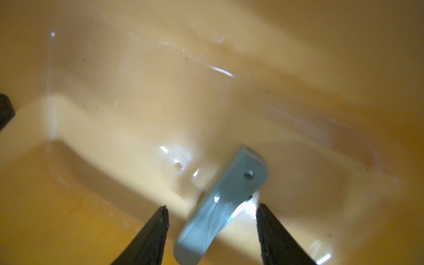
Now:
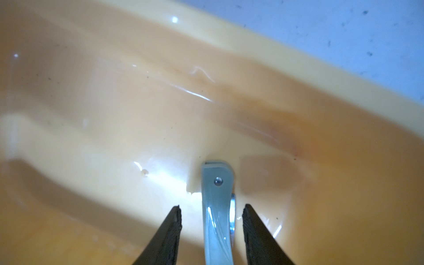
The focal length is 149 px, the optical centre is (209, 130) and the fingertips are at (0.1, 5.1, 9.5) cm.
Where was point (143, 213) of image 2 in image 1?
[175, 206]
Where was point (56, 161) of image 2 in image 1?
[91, 144]
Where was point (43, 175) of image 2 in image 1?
[81, 157]
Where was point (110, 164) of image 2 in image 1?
[142, 152]
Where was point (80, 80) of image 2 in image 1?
[115, 61]
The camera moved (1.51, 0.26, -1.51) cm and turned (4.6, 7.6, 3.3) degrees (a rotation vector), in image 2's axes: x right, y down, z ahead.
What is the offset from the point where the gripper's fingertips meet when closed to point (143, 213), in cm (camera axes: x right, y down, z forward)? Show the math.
Same point in image 1: (175, 206)
Lens distortion: small
Corrected for the turn = (175, 206) rotated by (-4.6, -7.6, -3.3) degrees = (157, 228)
Shift in y = 228 − 213 = 15 px
Pixels from centre = 228 − 130 = 98 px
Depth = (focal length × move down − pixels from centre × move ahead) ÷ shift = (149 × 0.26 − 98 × (-1.51)) ÷ 15 = (38.74 − (-147.98)) ÷ 15 = 186.72 ÷ 15 = 12.4 cm
Right of the camera ≈ -5.6 cm
Down from the camera ≈ 6.4 cm
Offset = (right, down, depth) − fingertips = (-5.6, 6.4, 12.4) − (0.1, 5.1, 9.5) = (-5.7, 1.3, 2.9) cm
Between the fingers? no
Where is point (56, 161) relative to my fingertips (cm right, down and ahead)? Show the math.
Same point in image 1: (91, 144)
Lens distortion: small
Corrected for the turn = (91, 144) rotated by (-4.6, -7.6, -3.3) degrees = (54, 167)
Shift in y = 167 − 161 = 6 px, too small to triangulate
Estimated depth ≈ 11.9 cm
Right of the camera = (x − centre x) × depth ÷ focal length = (56 − 209) × 11.9 ÷ 149 = -12.2 cm
Down from the camera = (y − centre y) × depth ÷ focal length = (161 − 130) × 11.9 ÷ 149 = 2.5 cm
Offset = (right, down, depth) − fingertips = (-12.2, 2.5, 11.9) − (0.1, 5.1, 9.5) = (-12.3, -2.6, 2.4) cm
Between the fingers? no
